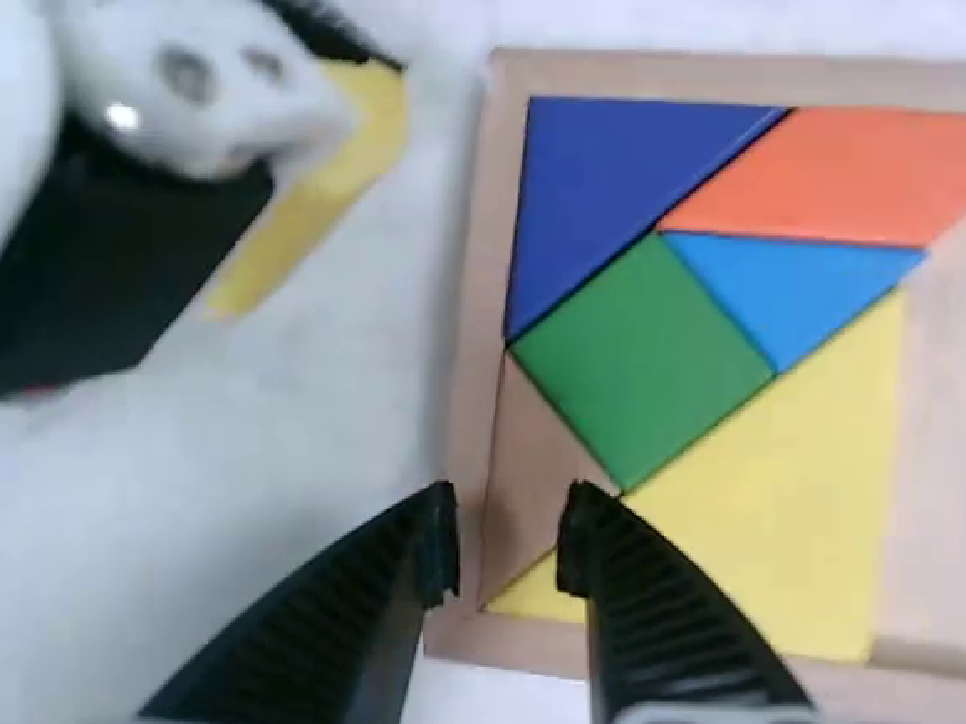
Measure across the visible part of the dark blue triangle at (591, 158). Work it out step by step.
Real span ≈ 3.8 cm
Edge pixels: (539, 96), (650, 229)
Span in pixels = √((650 - 539)² + (229 - 96)²) = 173 px
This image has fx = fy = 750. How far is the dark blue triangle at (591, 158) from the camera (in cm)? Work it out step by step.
Depth = focal length · real span / span in pixels = 750 · 3.8 / 173 = 16.5 cm
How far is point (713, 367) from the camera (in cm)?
15.8
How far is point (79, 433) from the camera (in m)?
0.189
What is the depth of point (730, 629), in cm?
9.4
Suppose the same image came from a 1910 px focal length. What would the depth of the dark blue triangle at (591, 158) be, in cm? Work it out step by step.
Depth = focal length · real span / span in pixels = 1910 · 3.8 / 173 = 42.0 cm
